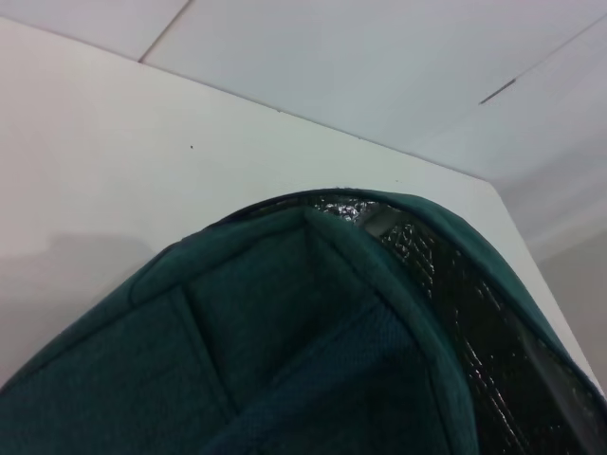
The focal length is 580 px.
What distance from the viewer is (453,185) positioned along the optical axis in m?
0.765

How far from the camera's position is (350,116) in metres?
0.576

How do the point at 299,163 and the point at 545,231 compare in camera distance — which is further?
the point at 545,231

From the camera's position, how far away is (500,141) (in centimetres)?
74.3

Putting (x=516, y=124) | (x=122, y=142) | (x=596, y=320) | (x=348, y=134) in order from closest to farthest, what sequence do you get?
(x=122, y=142) < (x=348, y=134) < (x=516, y=124) < (x=596, y=320)

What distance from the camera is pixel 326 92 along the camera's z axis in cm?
52.4

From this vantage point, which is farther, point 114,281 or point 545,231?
point 545,231

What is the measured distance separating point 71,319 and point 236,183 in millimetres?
183

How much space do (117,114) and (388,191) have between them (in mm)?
325

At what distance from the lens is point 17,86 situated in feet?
1.097

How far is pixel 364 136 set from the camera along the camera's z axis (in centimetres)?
62.3

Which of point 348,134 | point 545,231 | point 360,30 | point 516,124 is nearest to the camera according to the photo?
point 360,30

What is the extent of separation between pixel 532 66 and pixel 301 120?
0.800 ft

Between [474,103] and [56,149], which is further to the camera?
[474,103]

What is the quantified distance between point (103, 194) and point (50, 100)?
0.066m

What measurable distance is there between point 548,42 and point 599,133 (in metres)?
0.321

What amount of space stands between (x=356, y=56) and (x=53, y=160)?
10.53 inches

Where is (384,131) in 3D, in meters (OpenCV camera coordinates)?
(0.094, -0.107, 0.626)

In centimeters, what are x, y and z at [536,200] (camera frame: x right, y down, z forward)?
(41.9, -5.2, 102.3)

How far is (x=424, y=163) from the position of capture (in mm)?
724

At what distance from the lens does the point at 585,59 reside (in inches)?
23.91

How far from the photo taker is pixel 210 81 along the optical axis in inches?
18.22

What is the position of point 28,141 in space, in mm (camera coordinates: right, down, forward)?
(-148, -49, 322)
